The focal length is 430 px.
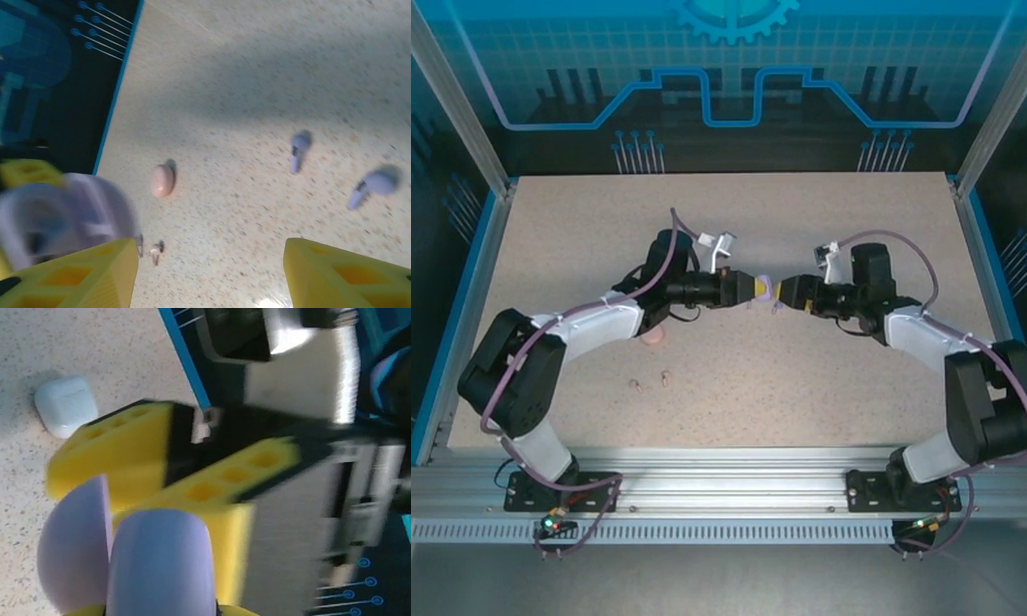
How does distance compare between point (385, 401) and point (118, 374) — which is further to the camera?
point (118, 374)

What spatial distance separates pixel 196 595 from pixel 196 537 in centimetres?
1.2

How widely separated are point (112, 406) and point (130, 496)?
239 millimetres

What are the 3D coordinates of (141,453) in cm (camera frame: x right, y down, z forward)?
(-2.9, -0.4, 18.7)

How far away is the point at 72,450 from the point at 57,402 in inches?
6.16

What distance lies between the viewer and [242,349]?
0.566 feet

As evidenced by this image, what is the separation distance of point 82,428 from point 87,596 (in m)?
0.105

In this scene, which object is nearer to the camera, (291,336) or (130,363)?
(291,336)

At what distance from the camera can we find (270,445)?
139 mm

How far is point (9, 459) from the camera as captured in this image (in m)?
0.277

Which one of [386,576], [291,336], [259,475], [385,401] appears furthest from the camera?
[386,576]

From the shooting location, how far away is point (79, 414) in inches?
12.82

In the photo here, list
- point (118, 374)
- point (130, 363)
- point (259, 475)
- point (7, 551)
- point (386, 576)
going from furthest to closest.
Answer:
point (386, 576)
point (130, 363)
point (118, 374)
point (7, 551)
point (259, 475)

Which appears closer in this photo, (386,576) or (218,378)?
(218,378)

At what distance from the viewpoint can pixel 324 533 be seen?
13.5cm

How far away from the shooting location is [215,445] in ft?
0.659

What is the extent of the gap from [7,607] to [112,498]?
0.409ft

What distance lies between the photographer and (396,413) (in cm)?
20.8

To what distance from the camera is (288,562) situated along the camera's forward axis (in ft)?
0.421

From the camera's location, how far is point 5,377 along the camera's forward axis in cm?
29.4

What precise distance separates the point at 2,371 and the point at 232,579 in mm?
254

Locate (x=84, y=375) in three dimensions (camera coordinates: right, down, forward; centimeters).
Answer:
(-11.1, -8.0, 38.2)

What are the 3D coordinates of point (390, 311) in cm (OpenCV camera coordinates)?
(22.8, -18.7, 56.3)
